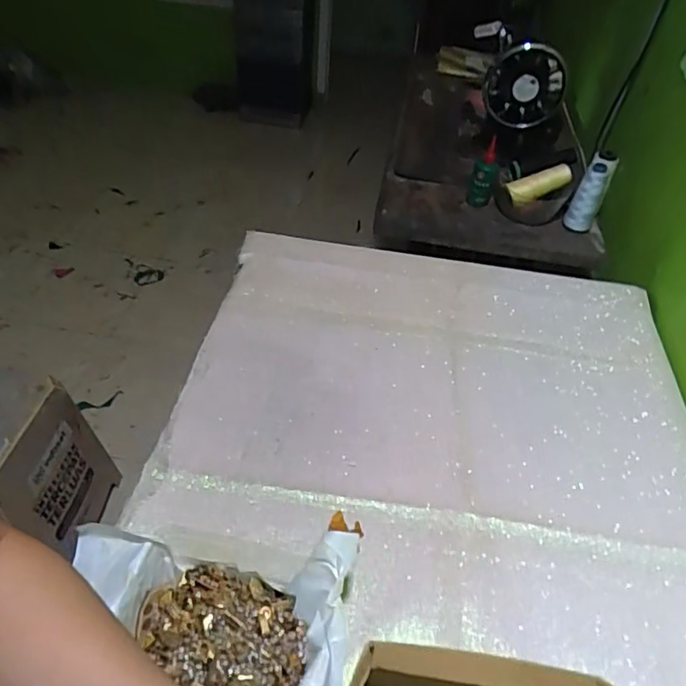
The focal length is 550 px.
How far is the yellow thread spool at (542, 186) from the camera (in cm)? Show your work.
Opposite edges: (509, 195), (572, 173)
Real span ≈ 11.5 cm
Apparent span = √((572 − 509)² + (195 − 173)²) = 67 px
Distance = focal length × real span ÷ apparent span = 550 × 11.5 ÷ 67 = 94.4 cm
